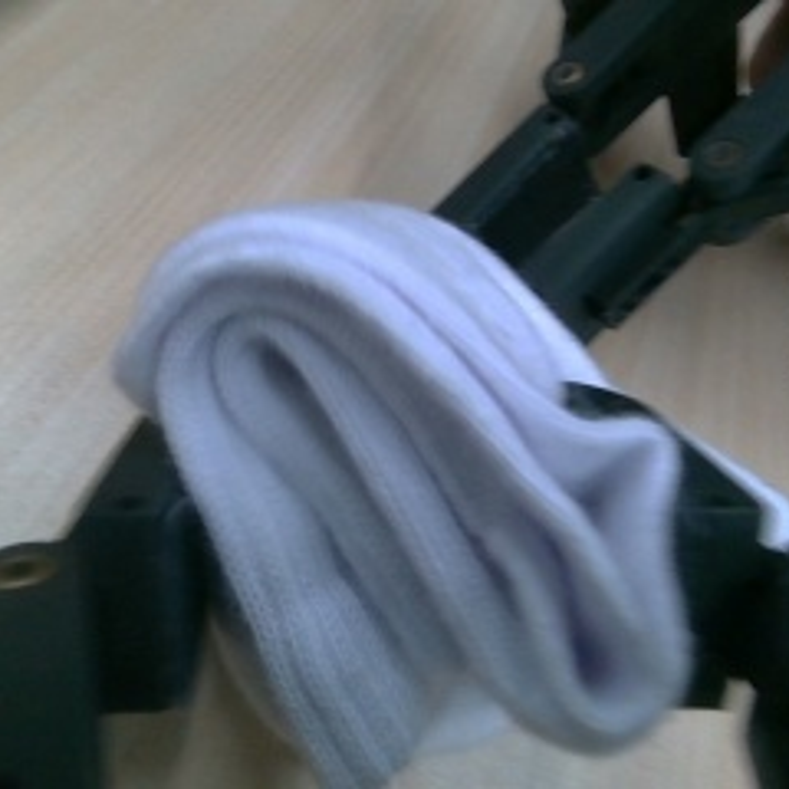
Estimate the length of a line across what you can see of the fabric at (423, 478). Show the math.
Physical span: about 5.8 cm
Endpoints: (314, 204), (522, 726)
Span in pixels = sqrt((522 - 314)^2 + (726 - 204)^2) = 562 px
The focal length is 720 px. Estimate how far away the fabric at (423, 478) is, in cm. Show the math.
Distance = focal length * physical span / span in pixels = 720 * 5.8 / 562 = 7.4 cm
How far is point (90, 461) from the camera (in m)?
0.10
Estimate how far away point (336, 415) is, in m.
0.07
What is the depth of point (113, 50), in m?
0.15
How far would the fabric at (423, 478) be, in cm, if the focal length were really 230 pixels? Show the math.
Distance = focal length * physical span / span in pixels = 230 * 5.8 / 562 = 2.4 cm
